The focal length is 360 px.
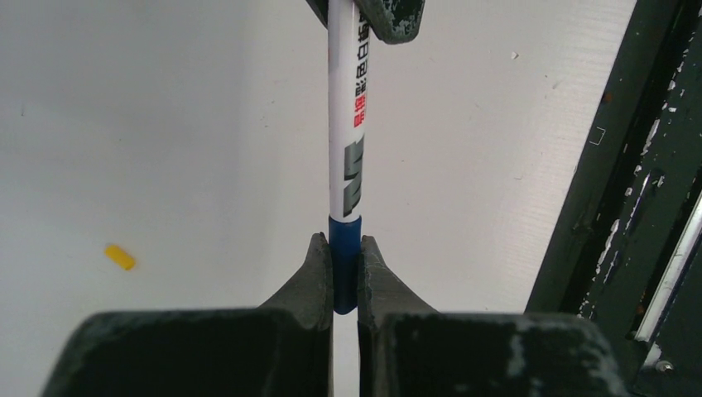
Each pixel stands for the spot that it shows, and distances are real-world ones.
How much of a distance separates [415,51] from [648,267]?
0.256 metres

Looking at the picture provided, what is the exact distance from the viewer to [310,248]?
4.98 inches

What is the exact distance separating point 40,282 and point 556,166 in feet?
1.799

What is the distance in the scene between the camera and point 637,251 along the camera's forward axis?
28.4 cm

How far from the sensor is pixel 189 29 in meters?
0.314

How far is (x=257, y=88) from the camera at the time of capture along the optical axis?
0.314m

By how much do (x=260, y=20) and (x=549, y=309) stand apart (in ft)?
1.167

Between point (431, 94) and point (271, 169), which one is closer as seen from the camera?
point (431, 94)

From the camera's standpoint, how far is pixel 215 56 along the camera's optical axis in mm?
315

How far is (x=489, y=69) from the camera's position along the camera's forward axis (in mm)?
278

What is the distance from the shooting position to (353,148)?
0.100 meters

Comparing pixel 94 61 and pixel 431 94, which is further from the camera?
pixel 94 61

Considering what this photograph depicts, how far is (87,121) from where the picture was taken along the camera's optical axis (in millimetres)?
351

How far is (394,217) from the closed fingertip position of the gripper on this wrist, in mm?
171

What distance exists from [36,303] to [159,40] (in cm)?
34.2

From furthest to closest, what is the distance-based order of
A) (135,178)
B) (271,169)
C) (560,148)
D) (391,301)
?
(135,178) → (271,169) → (560,148) → (391,301)

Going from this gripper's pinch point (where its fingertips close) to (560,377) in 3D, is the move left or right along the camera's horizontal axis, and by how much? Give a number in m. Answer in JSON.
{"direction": "right", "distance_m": 0.020}

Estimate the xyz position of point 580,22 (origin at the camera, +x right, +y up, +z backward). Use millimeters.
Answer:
(169, 132, -261)

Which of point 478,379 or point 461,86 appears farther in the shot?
point 461,86

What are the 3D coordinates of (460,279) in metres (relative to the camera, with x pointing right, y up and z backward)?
(0.096, -0.071, -0.316)

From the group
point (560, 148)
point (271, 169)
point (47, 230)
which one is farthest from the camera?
point (47, 230)

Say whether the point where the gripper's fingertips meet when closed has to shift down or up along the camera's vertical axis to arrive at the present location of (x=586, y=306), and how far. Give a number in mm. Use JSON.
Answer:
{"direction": "down", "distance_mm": 73}

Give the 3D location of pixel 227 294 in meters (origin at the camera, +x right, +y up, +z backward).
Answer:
(-0.128, -0.096, -0.362)

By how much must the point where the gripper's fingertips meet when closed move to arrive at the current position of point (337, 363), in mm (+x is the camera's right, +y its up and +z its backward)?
(-1, -10, 89)

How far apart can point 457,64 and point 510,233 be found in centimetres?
14.6

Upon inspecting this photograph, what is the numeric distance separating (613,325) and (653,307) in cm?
3.3

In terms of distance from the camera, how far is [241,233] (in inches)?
13.61
